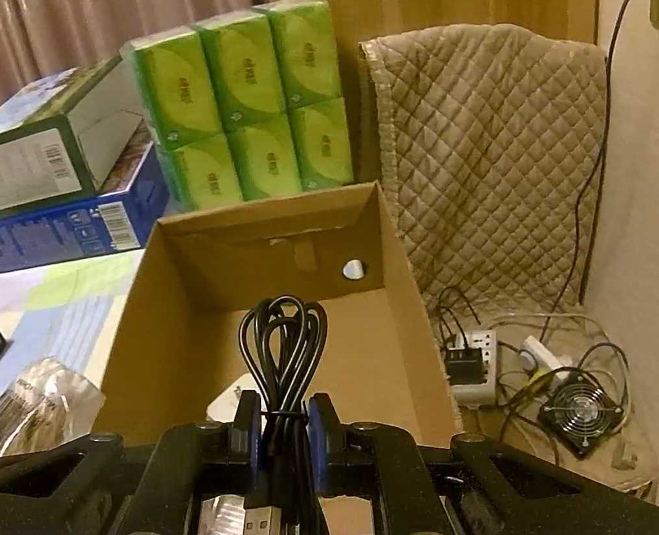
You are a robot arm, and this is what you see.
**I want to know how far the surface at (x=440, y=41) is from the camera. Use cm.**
63.3 cm

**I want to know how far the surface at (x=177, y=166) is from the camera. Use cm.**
56.9 cm

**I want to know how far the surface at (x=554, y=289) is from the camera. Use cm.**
86.1 cm

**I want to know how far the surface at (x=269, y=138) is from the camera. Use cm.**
60.2 cm

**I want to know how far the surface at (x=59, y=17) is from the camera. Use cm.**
125.7 cm

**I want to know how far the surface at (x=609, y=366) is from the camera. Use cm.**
75.4 cm

